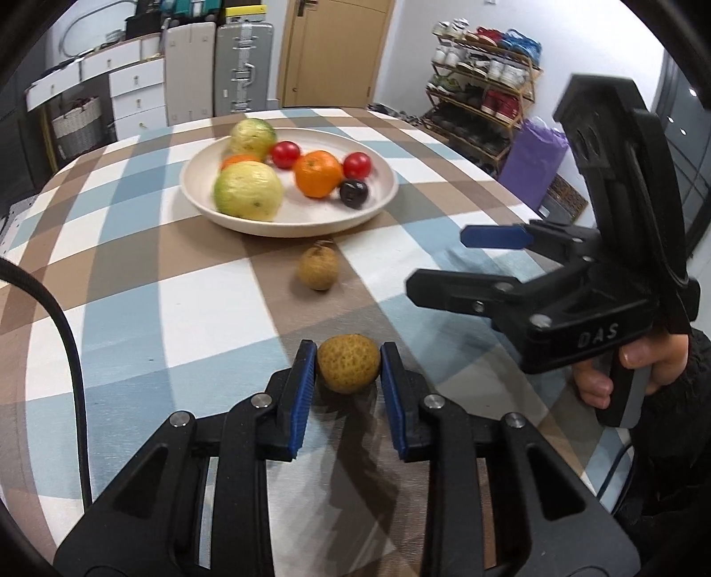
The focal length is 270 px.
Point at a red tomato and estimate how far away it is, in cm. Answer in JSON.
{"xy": [285, 153], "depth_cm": 24.4}
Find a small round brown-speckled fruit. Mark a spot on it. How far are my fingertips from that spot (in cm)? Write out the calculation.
Where the fingertips would meet: at (347, 349), depth ≈ 13.1 cm
Small round brown-speckled fruit: at (349, 359), depth ≈ 10.7 cm
Forward = object depth − fingertip depth = 10.7 − 13.1 = -2.4 cm
Right of the fingertips ≈ 0.1 cm
Down from the fingertips ≈ -0.2 cm
Total distance = √(forward² + right² + down²) = √((-2.4)² + 0.1² + (-0.2)²) = 2.4 cm
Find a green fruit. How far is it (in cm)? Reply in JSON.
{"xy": [248, 191], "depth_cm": 15.9}
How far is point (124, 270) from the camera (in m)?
0.149
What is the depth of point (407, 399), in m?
0.081
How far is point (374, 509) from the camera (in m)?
0.090
